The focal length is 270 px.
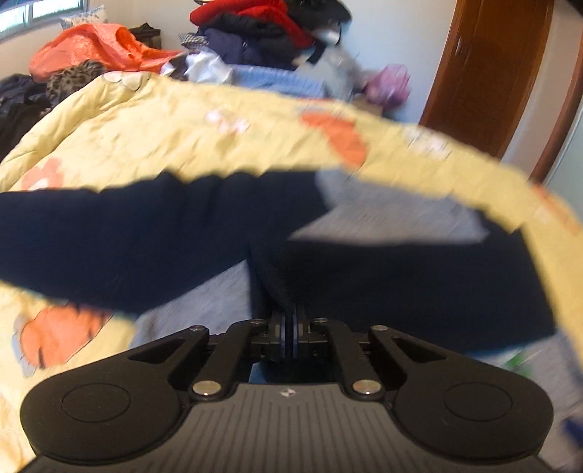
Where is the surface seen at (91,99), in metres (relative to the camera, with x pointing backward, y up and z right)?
(-0.310, 0.232, -0.319)

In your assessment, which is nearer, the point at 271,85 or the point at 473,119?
the point at 271,85

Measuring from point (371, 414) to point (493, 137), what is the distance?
263.9 cm

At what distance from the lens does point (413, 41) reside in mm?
1465

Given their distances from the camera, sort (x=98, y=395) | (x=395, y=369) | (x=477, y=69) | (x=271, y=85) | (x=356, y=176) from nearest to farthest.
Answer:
(x=98, y=395)
(x=395, y=369)
(x=356, y=176)
(x=271, y=85)
(x=477, y=69)

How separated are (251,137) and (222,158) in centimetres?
5.8

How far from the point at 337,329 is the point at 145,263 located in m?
0.146

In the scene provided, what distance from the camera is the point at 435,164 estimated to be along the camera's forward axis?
373 millimetres

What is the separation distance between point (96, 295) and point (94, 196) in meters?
0.116

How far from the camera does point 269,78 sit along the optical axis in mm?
590

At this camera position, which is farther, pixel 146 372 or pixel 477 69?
pixel 477 69

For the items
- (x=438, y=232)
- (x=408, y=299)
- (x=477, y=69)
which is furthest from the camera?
(x=477, y=69)

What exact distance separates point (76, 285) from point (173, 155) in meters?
0.176

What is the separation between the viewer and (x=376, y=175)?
0.317m

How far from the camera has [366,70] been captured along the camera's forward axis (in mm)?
1633

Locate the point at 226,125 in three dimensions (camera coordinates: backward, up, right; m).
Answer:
(-0.326, 0.152, -0.079)

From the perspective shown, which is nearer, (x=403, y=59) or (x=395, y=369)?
(x=395, y=369)

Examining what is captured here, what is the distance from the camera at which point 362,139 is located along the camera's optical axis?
37.2cm

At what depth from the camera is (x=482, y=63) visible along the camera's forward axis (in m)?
1.368

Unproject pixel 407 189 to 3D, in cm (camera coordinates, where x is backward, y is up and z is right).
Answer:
(-30.9, 6.5, 14.7)

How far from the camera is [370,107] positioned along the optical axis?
1615mm

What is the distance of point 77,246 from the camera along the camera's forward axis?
0.576 feet

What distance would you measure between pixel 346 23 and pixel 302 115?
1.839 meters
